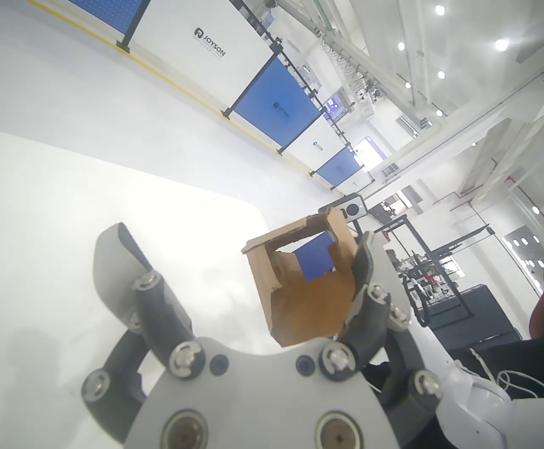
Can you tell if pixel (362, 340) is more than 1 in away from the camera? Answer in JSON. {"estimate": true}
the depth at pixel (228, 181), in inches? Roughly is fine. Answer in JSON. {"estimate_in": 87}
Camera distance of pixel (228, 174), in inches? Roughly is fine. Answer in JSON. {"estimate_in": 90}
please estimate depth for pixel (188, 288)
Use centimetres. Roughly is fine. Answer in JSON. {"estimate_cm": 40}
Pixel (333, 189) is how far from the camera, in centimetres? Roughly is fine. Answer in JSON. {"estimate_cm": 581}
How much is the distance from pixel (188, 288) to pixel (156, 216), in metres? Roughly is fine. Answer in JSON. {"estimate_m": 0.17}
